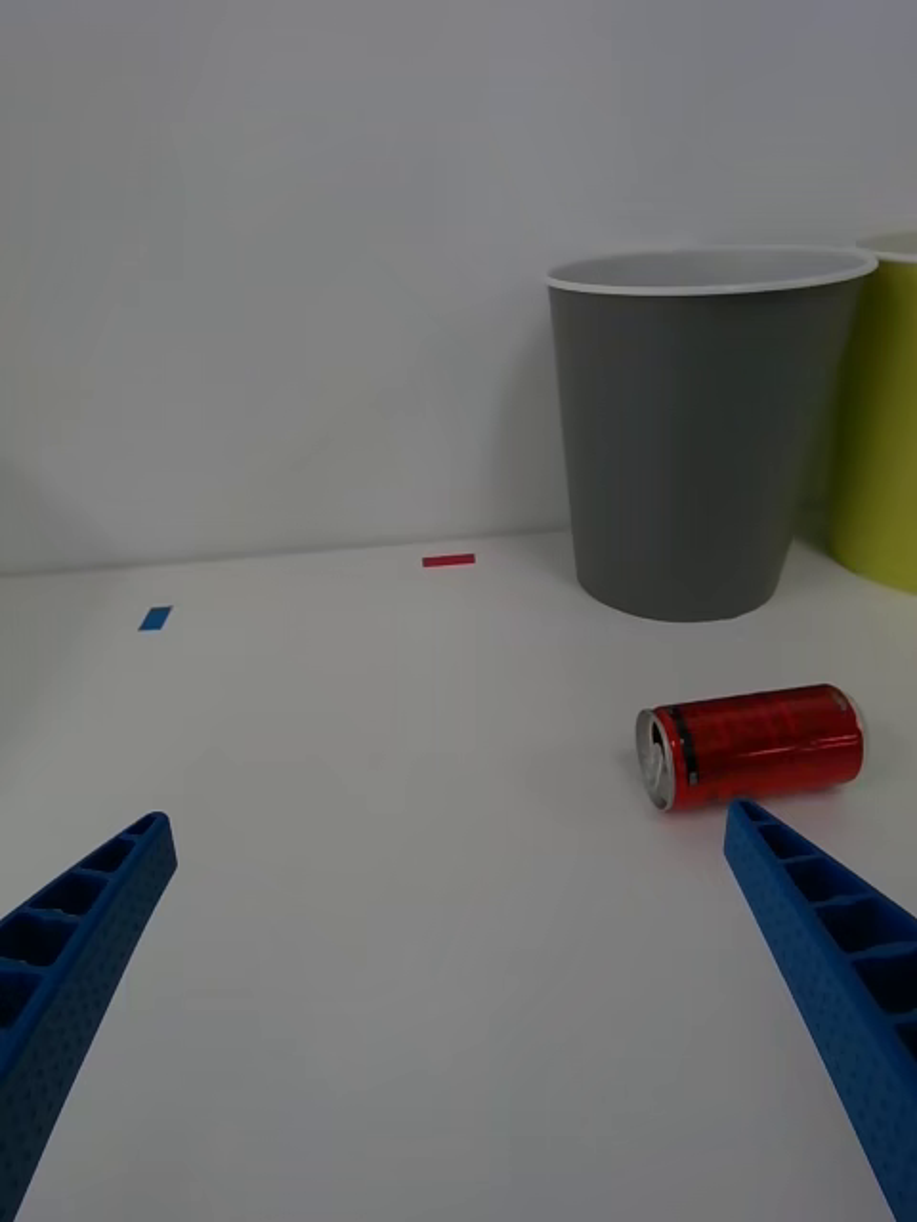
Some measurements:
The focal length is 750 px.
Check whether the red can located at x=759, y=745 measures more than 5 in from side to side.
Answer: no
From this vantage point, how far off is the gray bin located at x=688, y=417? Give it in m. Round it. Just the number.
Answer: 0.45
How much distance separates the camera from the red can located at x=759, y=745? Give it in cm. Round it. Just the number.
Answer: 36
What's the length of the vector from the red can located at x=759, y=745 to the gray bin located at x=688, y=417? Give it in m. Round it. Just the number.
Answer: 0.20
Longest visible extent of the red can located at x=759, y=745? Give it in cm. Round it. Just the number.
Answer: 11
